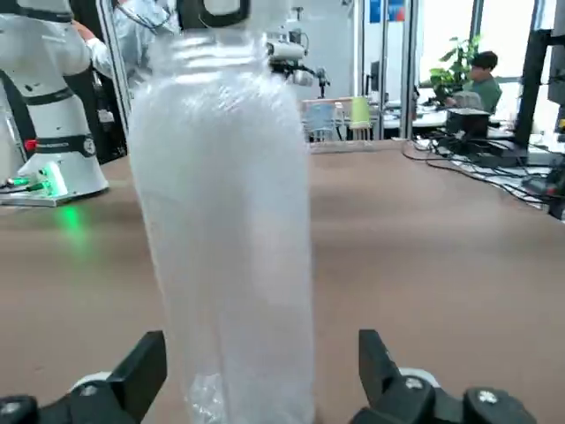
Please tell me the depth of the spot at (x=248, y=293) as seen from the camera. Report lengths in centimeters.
17.0 cm.

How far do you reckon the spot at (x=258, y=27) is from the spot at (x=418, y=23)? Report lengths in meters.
1.227 m.

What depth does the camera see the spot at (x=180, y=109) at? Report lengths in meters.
0.139 m.

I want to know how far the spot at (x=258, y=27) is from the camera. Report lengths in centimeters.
32.8 cm.

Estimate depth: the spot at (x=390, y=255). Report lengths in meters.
0.460 m.

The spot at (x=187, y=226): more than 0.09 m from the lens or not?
Yes.

